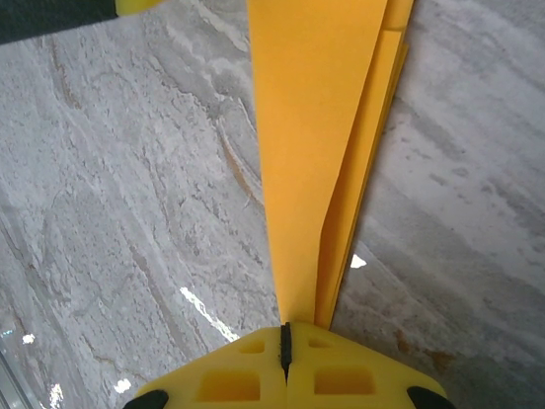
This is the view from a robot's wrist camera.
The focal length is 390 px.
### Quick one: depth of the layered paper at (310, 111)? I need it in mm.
82mm

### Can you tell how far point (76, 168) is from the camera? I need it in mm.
155mm

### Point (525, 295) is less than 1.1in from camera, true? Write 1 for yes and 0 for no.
0

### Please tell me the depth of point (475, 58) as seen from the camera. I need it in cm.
6.5cm

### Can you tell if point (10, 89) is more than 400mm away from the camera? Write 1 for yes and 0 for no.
0

